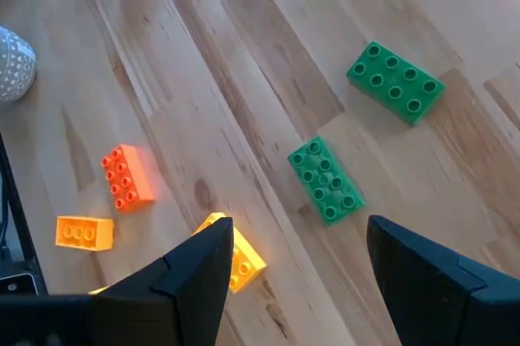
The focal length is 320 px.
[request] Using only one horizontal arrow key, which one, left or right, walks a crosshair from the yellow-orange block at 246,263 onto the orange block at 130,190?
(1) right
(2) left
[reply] 2
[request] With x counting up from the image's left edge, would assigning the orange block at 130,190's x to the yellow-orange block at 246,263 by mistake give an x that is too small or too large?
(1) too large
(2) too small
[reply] 2
